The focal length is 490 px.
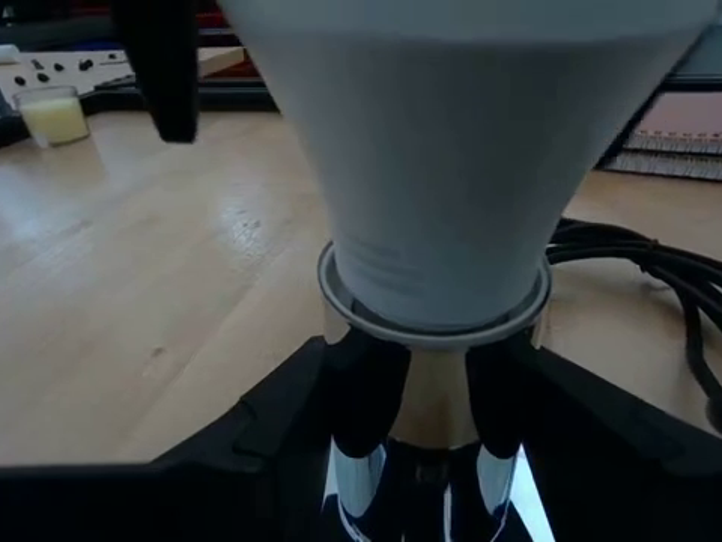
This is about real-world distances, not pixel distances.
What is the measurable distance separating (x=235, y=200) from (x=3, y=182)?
7.47 inches

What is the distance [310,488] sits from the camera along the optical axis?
77 mm

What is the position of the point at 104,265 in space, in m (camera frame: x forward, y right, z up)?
(0.246, -0.127, 0.003)

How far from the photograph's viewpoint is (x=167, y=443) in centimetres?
15.0

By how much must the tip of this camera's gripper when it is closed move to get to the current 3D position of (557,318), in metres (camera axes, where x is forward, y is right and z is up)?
(0.082, 0.064, 0.001)

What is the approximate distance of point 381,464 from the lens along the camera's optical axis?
0.090 m

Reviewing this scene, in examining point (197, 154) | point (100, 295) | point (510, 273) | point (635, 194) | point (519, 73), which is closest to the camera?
point (519, 73)

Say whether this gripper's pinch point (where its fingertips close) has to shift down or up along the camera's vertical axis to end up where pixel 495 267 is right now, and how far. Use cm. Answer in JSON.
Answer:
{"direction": "up", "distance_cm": 2.1}

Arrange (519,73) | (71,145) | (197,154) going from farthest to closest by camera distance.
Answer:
1. (71,145)
2. (197,154)
3. (519,73)

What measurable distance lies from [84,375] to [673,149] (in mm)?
334

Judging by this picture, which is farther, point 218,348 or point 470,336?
point 218,348

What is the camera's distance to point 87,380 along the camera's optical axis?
0.580 ft

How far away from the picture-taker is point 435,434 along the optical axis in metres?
0.084

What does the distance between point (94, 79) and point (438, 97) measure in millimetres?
802

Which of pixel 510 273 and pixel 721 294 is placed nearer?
pixel 510 273

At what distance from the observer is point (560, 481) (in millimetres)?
79

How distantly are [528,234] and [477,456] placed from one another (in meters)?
0.045

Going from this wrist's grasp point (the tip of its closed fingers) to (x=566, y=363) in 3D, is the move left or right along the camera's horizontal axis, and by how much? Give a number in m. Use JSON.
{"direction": "right", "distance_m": 0.023}

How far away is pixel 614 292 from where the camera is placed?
7.98 inches

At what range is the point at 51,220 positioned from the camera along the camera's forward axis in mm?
296

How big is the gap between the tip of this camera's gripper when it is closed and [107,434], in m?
0.110

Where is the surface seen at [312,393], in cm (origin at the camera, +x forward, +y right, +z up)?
(7.9, -0.8, -2.0)

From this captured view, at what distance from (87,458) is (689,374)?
196 mm

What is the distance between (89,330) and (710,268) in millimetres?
246

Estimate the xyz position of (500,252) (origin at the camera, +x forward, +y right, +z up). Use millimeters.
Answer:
(63, 18, 2)

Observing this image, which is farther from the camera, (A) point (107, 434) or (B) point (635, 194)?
(B) point (635, 194)

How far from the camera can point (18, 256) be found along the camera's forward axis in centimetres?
26.1
